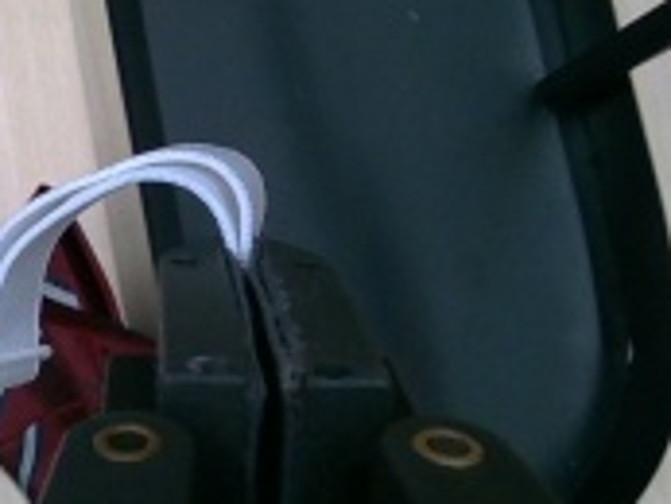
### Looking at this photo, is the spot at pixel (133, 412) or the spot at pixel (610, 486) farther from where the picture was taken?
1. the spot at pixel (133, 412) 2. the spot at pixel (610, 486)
2

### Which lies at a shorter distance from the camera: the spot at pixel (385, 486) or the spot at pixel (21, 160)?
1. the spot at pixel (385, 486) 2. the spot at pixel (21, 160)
1

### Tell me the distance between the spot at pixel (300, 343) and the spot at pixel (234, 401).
10mm

